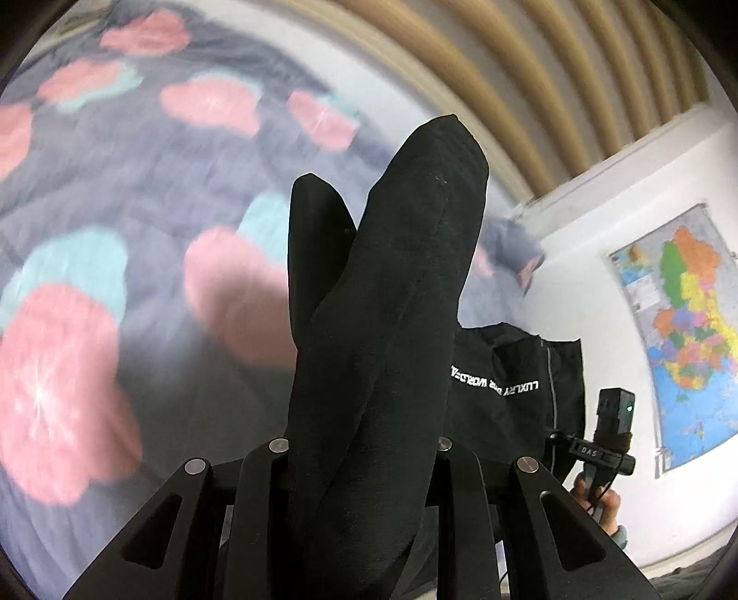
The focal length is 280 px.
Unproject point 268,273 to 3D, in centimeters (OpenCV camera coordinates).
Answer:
(-13.4, -5.4, 37.6)

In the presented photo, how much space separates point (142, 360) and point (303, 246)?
0.220m

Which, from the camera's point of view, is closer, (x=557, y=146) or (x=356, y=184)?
(x=356, y=184)

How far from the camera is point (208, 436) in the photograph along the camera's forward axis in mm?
236

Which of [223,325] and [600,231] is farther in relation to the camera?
[600,231]

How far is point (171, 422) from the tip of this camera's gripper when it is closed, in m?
0.219

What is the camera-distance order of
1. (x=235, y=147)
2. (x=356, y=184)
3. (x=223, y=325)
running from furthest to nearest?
1. (x=356, y=184)
2. (x=235, y=147)
3. (x=223, y=325)

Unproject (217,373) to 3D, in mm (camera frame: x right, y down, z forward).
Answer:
(-158, 65, 271)

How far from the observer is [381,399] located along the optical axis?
7.0 centimetres

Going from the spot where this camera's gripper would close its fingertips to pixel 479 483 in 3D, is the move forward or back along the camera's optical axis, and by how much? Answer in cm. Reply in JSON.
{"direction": "back", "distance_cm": 7.4}

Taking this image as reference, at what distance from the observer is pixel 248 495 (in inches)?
2.09

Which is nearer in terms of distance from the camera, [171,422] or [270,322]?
[171,422]

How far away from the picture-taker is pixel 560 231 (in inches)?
34.41

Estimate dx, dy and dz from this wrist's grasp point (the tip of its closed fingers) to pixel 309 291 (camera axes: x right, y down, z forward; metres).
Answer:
(-0.030, -0.046, 0.024)

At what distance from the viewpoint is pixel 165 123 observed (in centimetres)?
30.3

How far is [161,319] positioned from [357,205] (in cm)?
44.6

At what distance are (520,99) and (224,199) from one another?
88.1 centimetres

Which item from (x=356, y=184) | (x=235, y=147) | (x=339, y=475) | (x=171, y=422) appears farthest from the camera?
(x=356, y=184)

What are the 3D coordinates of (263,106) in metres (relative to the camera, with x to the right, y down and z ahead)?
(-0.222, -0.449, 0.471)

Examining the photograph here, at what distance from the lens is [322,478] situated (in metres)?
0.062

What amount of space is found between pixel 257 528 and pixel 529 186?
1200 mm

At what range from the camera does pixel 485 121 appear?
692 mm

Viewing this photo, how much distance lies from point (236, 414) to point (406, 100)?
0.896m

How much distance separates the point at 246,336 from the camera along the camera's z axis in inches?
12.39

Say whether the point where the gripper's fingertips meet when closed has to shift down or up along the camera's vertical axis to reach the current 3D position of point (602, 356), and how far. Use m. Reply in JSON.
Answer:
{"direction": "down", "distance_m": 0.118}

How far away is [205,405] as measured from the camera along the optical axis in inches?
9.77

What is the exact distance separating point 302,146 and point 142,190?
1.171 feet
